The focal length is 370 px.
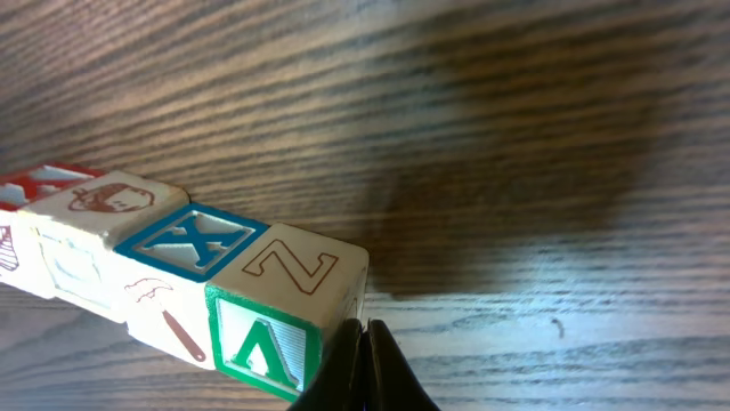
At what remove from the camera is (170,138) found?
108 mm

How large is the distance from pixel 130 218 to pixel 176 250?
0.017 metres

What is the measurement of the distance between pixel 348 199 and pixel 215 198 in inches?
1.73

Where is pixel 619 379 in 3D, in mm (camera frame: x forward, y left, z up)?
(91, -64, -44)

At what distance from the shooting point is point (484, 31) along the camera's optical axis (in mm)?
71

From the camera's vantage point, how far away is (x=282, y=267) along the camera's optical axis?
0.092 metres

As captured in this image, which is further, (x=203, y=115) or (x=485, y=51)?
(x=203, y=115)

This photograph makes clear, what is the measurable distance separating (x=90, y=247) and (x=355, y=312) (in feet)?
0.234

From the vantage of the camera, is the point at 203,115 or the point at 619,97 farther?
the point at 203,115

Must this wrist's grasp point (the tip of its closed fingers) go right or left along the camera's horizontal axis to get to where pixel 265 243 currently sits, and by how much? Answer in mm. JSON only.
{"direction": "left", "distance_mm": 26}

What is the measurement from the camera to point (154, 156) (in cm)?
11.4

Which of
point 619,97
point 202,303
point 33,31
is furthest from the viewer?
point 33,31

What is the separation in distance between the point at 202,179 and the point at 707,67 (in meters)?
0.118

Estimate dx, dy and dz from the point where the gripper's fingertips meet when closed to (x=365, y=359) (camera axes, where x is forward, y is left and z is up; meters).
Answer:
(-0.016, -0.001, 0.002)

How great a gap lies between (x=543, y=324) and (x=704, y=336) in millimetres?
32

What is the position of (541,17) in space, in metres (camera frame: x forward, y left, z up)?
(0.067, -0.033, 0.034)

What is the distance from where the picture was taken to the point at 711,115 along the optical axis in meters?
0.064

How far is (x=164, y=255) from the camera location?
9.4 centimetres

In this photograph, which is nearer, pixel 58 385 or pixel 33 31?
pixel 33 31

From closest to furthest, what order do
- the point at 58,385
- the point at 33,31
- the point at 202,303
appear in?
the point at 202,303 → the point at 33,31 → the point at 58,385

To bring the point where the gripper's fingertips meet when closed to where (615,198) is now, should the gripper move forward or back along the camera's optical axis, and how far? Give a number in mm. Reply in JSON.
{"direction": "back", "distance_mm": 20}

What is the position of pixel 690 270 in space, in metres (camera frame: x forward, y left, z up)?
(0.075, -0.068, -0.014)

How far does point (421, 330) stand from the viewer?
10.6cm

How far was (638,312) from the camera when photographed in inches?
3.26

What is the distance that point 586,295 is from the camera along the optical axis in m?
0.085

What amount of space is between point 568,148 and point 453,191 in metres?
0.025

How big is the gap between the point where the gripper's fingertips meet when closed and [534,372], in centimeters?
4.8
